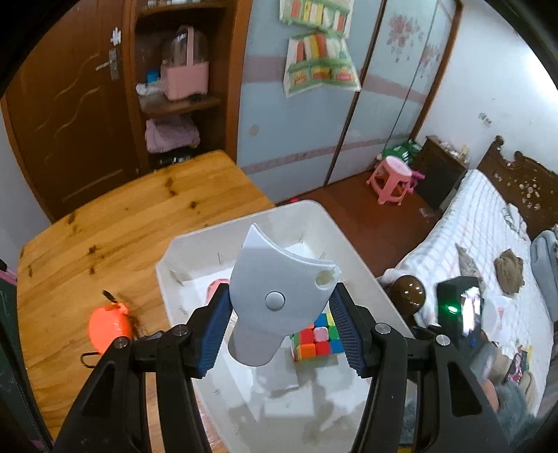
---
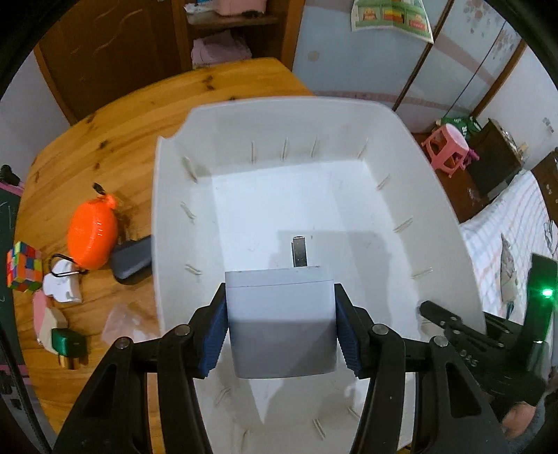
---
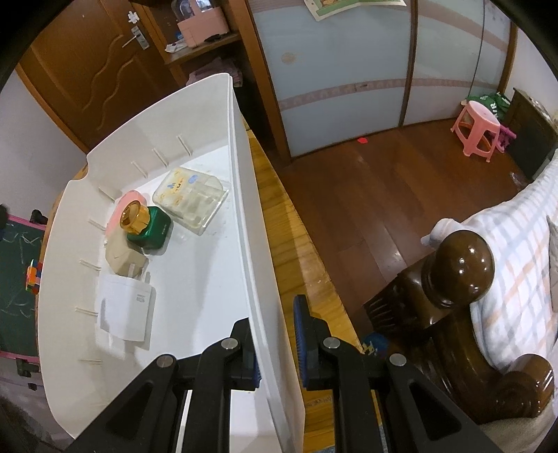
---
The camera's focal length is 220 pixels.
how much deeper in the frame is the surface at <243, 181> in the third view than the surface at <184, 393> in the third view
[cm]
by 3.6 cm
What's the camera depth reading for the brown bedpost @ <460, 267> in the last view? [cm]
Looks like 21.7 cm.
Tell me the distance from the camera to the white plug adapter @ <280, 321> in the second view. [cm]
Looks like 9.6 cm.
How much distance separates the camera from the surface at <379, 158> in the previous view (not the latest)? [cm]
Approximately 23.5 cm.
